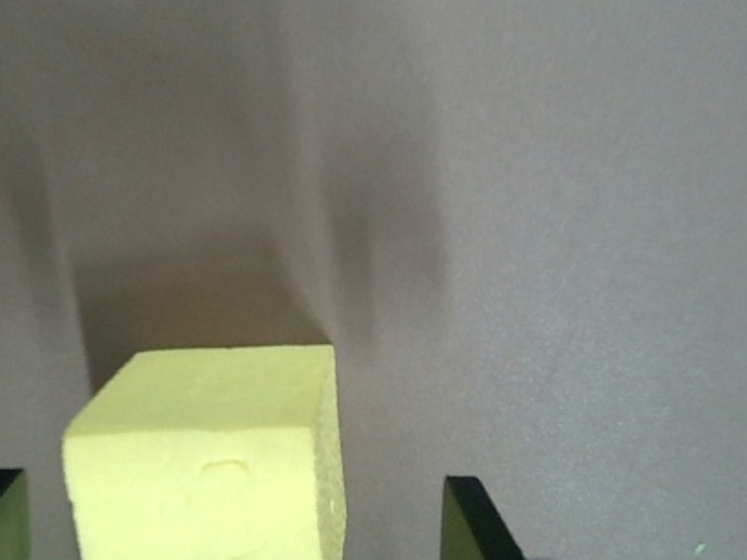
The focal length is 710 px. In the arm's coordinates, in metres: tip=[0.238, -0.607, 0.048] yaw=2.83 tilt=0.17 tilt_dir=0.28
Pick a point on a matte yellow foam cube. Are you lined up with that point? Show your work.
Matte yellow foam cube: at (205, 473)
Where the gripper would land: (237, 510)
Offset right in the image ≈ -0.004 m
Offset up in the image ≈ 0.016 m
Image right, in the arm's axes = (cos(yaw), sin(yaw)) = (cos(2.83), sin(2.83)) = (-0.952, 0.307)
Image up, in the arm's axes = (-sin(yaw), cos(yaw)) = (-0.307, -0.952)
Move = offset right × image right + offset up × image up = -0.004 × (-0.952, 0.307) + 0.016 × (-0.307, -0.952) = (-0.001, -0.016) m
Target = tip + move = (0.238, -0.607) + (-0.001, -0.016) = (0.237, -0.623) m
Length of the move = √((-0.001)² + (-0.016)²) = 0.016 m
Lined up (within 0.02 m)? 0.016 < 0.02, so yes
